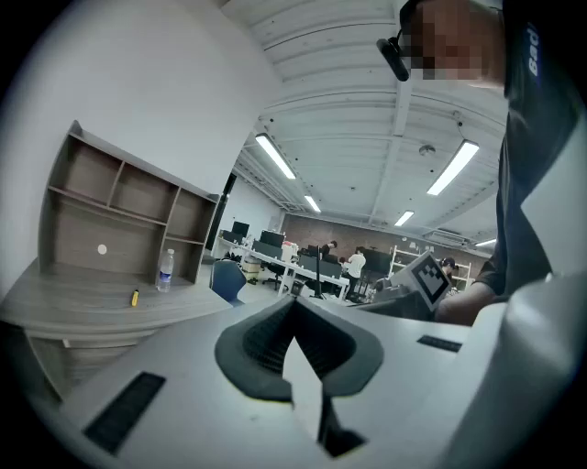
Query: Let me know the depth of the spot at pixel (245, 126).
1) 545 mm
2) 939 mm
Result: 2)
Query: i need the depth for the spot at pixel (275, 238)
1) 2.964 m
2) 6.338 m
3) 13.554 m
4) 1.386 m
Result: 1)
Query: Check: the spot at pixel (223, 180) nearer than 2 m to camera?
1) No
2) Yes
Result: 2)
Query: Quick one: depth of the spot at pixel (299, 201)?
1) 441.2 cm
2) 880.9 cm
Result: 1)
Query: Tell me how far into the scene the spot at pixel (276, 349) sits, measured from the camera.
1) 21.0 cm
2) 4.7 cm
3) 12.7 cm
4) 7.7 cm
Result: 4)
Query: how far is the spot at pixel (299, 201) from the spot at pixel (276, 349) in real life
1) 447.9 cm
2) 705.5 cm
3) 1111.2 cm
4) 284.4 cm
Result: 1)
